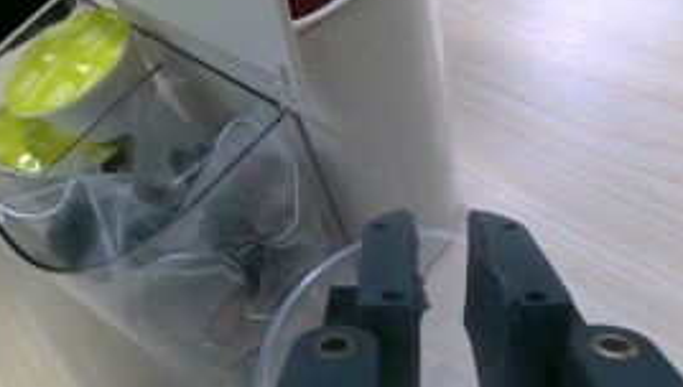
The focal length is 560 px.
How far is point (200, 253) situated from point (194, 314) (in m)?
0.02

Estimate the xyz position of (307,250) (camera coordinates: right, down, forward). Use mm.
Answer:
(-11, 19, 184)

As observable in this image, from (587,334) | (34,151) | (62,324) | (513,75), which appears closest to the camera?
(587,334)

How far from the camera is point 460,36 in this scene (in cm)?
36.1

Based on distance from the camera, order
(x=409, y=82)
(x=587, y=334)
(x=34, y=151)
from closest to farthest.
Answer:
(x=587, y=334) < (x=409, y=82) < (x=34, y=151)

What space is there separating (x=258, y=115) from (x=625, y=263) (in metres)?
0.16

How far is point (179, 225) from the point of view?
0.16 metres

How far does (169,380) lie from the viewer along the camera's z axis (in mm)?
244

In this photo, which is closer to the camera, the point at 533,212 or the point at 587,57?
the point at 533,212

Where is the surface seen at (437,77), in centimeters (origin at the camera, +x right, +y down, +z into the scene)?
(3.4, -4.1, 19.6)

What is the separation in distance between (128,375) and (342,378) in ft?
0.72

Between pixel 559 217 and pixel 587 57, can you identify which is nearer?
pixel 559 217

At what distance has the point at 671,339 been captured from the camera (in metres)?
0.19

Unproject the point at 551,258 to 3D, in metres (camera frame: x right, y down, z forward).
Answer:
(0.092, 0.028, 0.232)

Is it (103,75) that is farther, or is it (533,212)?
(533,212)

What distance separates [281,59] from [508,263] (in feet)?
0.27

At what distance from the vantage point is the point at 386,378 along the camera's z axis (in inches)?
3.06

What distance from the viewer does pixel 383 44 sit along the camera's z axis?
0.533 feet

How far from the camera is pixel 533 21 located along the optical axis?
352 mm

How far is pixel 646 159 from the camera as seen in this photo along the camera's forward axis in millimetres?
254

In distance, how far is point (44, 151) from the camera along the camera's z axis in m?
0.22

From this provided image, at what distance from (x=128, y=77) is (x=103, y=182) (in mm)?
40
